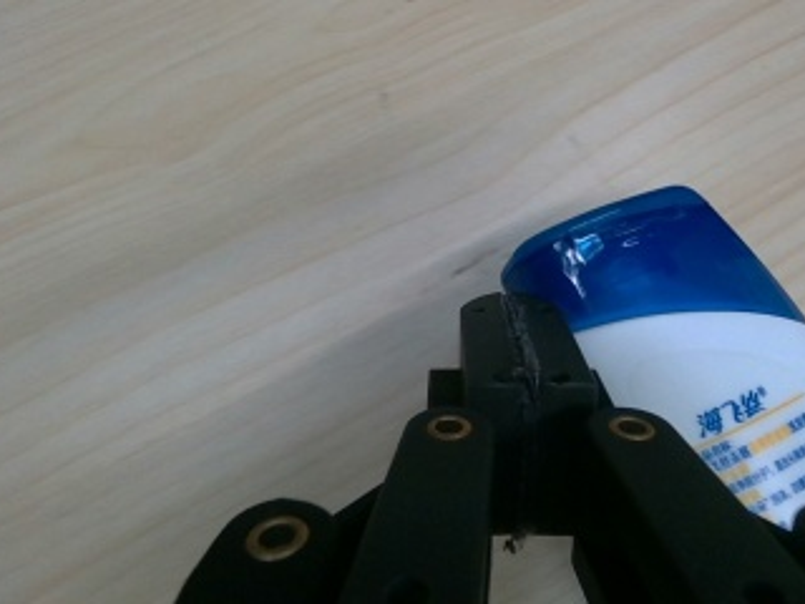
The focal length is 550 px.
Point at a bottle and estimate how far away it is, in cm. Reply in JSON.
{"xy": [625, 298], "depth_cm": 9.4}
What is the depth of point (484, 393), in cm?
7.7
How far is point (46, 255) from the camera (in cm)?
12.6
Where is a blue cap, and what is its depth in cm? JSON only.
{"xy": [647, 257], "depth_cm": 9.5}
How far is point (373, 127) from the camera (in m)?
0.143
